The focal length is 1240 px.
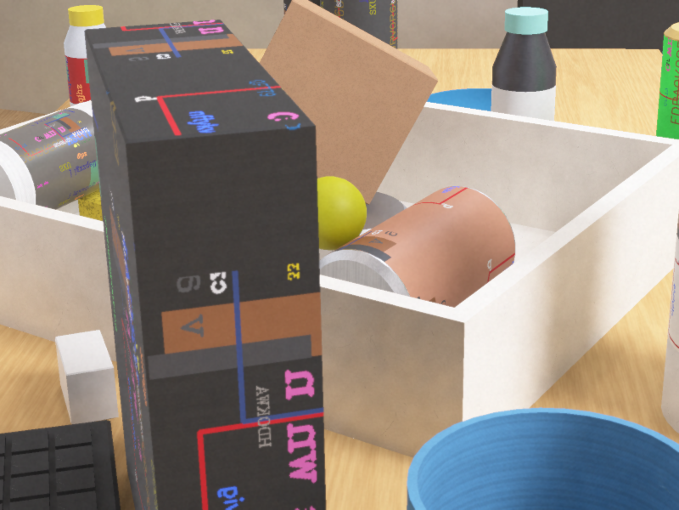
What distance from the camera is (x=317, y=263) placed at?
375 millimetres

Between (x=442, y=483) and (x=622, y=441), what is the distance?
0.060 meters

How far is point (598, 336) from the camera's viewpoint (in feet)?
2.223

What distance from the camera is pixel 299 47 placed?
74.2cm

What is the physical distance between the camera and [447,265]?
645mm

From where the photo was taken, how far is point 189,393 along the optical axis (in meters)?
0.380

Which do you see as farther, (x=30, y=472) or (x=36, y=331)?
(x=36, y=331)

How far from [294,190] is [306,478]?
99 millimetres

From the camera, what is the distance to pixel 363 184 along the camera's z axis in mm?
764

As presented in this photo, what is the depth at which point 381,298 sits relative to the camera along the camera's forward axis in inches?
21.79

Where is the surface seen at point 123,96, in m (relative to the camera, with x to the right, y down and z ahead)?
(-0.068, -0.050, 0.391)

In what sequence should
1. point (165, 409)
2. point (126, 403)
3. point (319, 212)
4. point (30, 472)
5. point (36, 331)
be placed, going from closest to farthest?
point (165, 409) → point (126, 403) → point (30, 472) → point (319, 212) → point (36, 331)

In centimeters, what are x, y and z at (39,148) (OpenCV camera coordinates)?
(-18.0, -6.4, 74.1)

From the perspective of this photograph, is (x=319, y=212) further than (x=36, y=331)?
No

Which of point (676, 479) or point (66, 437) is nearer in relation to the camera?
point (676, 479)

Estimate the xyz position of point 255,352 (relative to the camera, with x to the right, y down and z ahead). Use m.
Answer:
(-0.026, 0.030, 0.381)

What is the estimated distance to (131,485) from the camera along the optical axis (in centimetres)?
53.7

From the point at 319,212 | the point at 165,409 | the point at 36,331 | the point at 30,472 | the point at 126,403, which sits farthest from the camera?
the point at 36,331

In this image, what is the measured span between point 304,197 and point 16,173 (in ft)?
1.312

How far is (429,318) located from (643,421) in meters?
0.133

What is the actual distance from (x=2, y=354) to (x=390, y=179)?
32.1 cm

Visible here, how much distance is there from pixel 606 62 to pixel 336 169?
1.949 ft

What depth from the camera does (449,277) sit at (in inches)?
25.37
